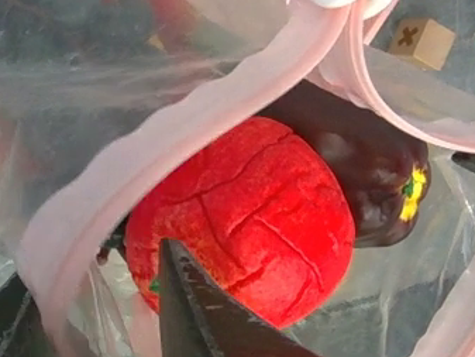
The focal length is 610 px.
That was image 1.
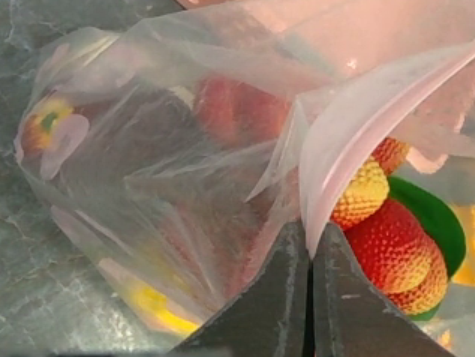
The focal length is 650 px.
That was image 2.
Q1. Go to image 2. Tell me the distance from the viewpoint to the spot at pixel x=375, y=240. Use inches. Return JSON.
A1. {"value_in": 9.5}

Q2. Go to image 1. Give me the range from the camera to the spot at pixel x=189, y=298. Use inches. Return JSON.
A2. {"value_in": 4.1}

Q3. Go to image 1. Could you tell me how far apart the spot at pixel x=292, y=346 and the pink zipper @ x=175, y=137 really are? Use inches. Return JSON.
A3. {"value_in": 1.8}

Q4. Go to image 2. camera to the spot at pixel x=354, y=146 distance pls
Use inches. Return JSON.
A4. {"value_in": 5.1}

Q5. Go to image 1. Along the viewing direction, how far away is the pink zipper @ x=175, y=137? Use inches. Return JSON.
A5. {"value_in": 4.5}

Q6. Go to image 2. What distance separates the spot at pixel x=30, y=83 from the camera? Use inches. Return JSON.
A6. {"value_in": 15.0}

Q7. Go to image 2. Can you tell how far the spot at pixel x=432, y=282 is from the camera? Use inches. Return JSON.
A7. {"value_in": 10.0}

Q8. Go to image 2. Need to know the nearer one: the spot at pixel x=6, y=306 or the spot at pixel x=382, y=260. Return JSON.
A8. {"value": "spot at pixel x=382, y=260"}

